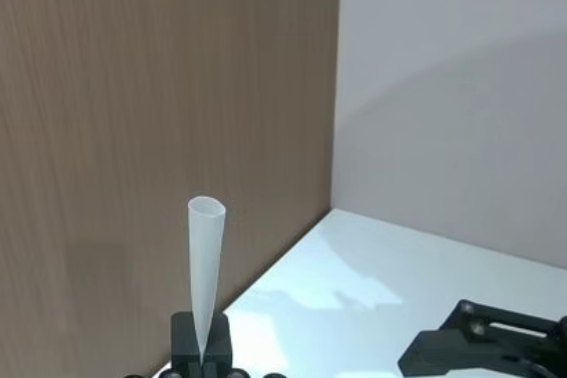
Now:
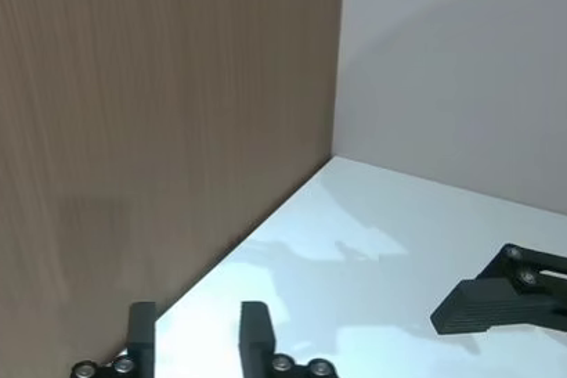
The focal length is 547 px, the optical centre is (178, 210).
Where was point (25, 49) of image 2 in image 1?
[51, 122]
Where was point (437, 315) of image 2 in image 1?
[403, 360]
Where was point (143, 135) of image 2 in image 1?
[153, 193]
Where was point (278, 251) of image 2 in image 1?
[280, 299]
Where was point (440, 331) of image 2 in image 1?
[406, 374]
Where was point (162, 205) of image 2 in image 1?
[170, 257]
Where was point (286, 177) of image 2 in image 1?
[287, 229]
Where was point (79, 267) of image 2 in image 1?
[93, 316]
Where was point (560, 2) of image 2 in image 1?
[534, 71]
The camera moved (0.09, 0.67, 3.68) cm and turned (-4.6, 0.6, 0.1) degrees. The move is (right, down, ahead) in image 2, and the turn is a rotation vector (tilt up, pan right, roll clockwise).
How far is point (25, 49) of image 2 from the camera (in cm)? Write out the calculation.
In image 1: (51, 122)
Lens distortion: small
Corrected for the turn = (51, 122) rotated by (4.6, -0.6, -0.1) degrees = (43, 76)
Parallax in y = 76 - 49 = 27 px
Pixels from centre = 76 - 210 = -134 px
Depth = (focal length * move down - pixels from centre * move ahead) / parallax = (547 * 0.67 - (-134) * 3.68) / 27 = (366.49 - (-493.12)) / 27 = 859.61 / 27 = 31.8 cm
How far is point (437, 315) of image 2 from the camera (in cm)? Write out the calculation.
In image 1: (403, 360)
Lens distortion: small
Corrected for the turn = (403, 360) rotated by (4.6, -0.6, -0.1) degrees = (392, 313)
Parallax in x = 392 - 437 = -45 px
Pixels from centre = 392 - 178 = 214 px
Depth = (focal length * move right - pixels from centre * move ahead) / parallax = (547 * 0.09 - 214 * 3.68) / (-45) = (49.23 - 787.52) / (-45) = -738.29 / (-45) = 16.4 cm
